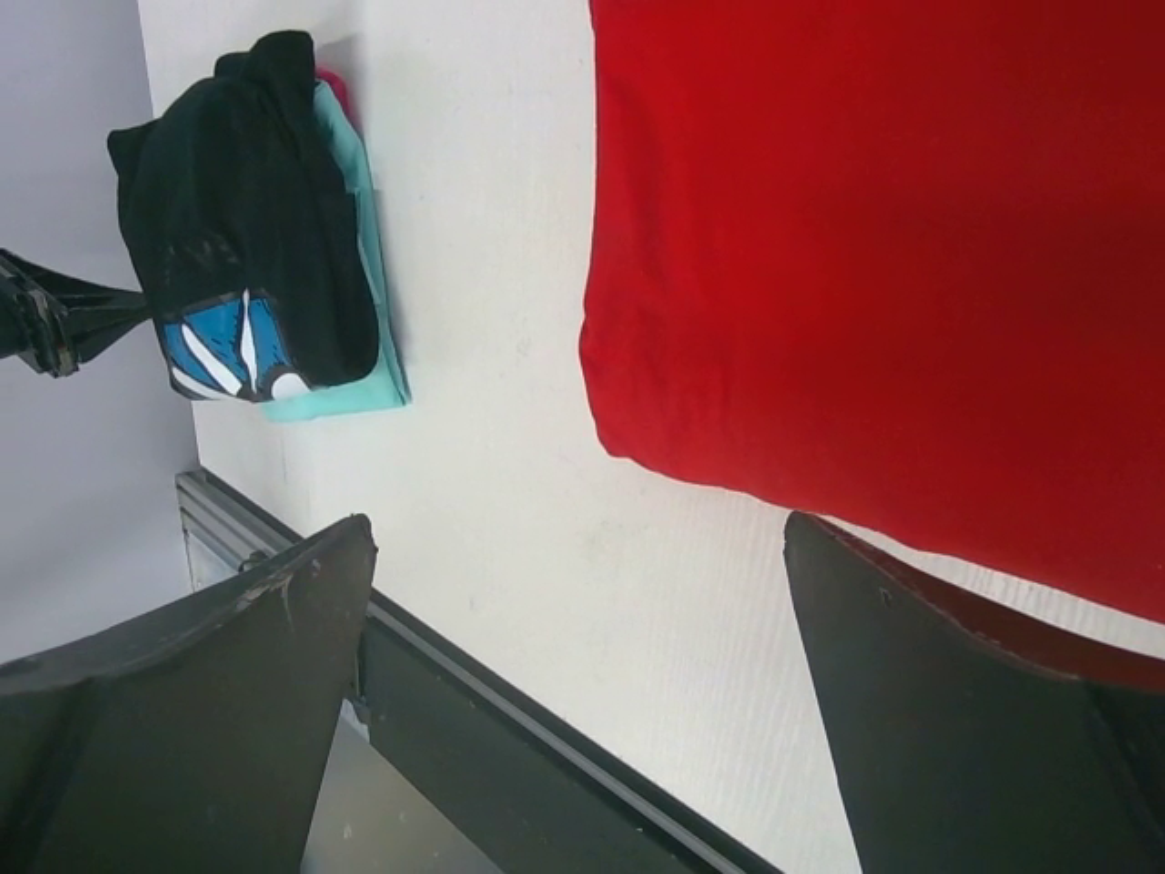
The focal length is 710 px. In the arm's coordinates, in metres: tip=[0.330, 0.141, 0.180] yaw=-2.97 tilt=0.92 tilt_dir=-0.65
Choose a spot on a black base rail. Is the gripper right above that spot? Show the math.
Black base rail: at (548, 731)
Where the gripper would land: (838, 423)
Offset right in the picture ≈ -0.190 m
Offset up in the picture ≈ -0.241 m
Picture right, in the arm's axes = (cos(yaw), sin(yaw)) = (cos(-2.97), sin(-2.97)) = (-0.985, -0.171)
Picture up, in the arm's axes = (-sin(yaw), cos(yaw)) = (0.171, -0.985)
Move = offset right * picture right + offset up * picture up = -0.190 * (-0.985, -0.171) + (-0.241) * (0.171, -0.985) = (0.146, 0.270) m
Goal = tip + move = (0.330, 0.141) + (0.146, 0.270) = (0.476, 0.411) m
Length of the move = sqrt(0.146^2 + 0.270^2) = 0.307 m
Lined up (within 0.02 m)? 0.307 >= 0.02, so no
